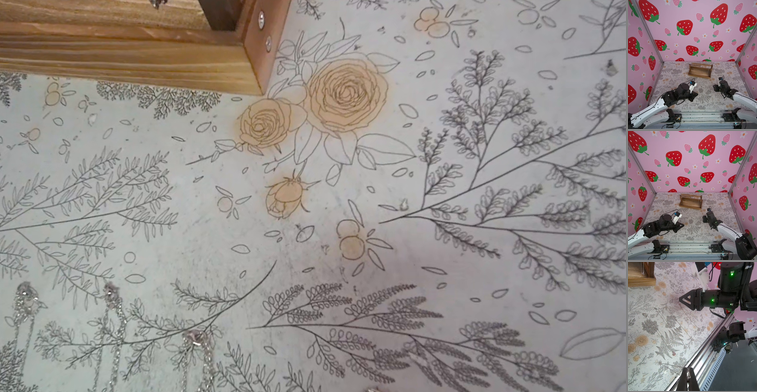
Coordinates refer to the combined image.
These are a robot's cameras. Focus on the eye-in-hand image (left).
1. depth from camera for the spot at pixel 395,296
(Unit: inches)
6.5 inches.
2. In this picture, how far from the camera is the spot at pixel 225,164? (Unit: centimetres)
19.4 centimetres, roughly.
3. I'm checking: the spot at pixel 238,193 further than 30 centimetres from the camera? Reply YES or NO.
NO
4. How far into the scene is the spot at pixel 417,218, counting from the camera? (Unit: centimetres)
Somewhere near 17.4 centimetres.
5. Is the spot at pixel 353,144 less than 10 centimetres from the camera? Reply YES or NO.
NO
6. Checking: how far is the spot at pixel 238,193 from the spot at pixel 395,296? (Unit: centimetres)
About 8.1 centimetres.
